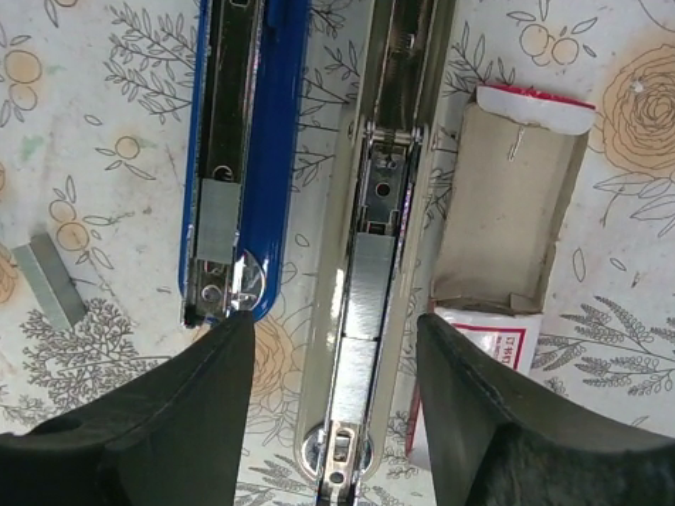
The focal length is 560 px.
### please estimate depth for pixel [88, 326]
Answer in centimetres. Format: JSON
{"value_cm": 21.9}

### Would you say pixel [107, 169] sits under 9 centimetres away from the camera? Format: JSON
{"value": false}

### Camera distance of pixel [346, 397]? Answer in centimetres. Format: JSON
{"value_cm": 18.6}

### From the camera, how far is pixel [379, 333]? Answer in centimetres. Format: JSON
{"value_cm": 18.1}

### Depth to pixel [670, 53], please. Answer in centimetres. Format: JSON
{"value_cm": 17.3}

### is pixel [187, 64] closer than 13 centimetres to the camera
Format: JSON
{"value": false}

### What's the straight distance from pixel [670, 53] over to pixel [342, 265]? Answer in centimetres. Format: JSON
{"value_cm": 12.3}

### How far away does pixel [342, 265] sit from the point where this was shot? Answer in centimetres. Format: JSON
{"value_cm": 17.6}

